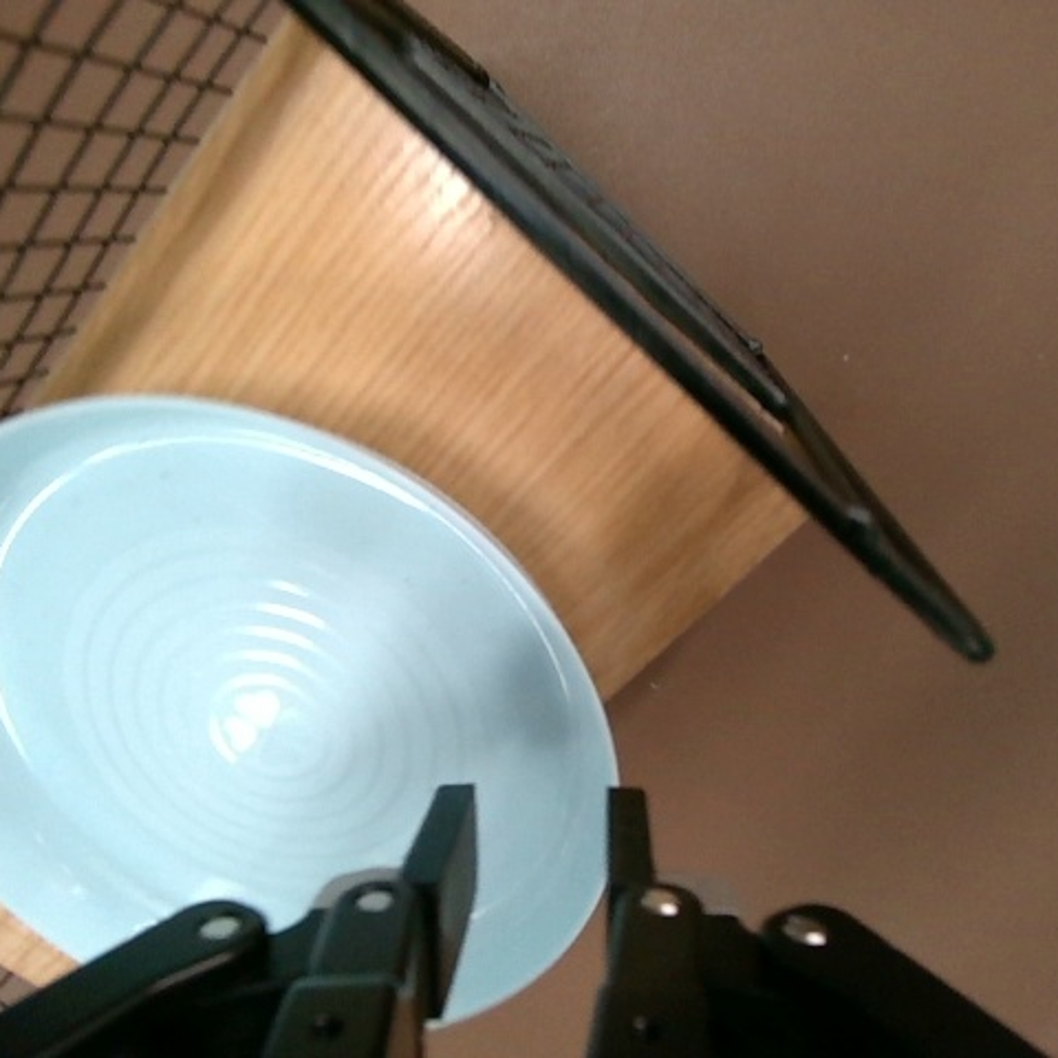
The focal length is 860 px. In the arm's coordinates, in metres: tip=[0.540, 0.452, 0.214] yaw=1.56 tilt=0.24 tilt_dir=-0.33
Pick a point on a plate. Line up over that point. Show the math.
Plate: pixel (203, 640)
Going straight down, the gripper lands at: (564, 751)
Offset right in the image ≈ -0.087 m
Offset up in the image ≈ 0.019 m
Image right, in the arm's axes = (cos(yaw), sin(yaw)) = (cos(1.56), sin(1.56)) = (0.011, 1.000)
Image up, in the arm's axes = (-sin(yaw), cos(yaw)) = (-1.000, 0.011)
Move = offset right · image right + offset up · image up = -0.087 · (0.011, 1.000) + 0.019 · (-1.000, 0.011) = (-0.020, -0.087) m
Target = tip + move = (0.540, 0.452) + (-0.020, -0.087) = (0.520, 0.365) m
Distance to move = √((-0.020)² + (-0.087)²) = 0.089 m
Lined up before the move (within 0.02 m)? 0.089 ≥ 0.02, so no
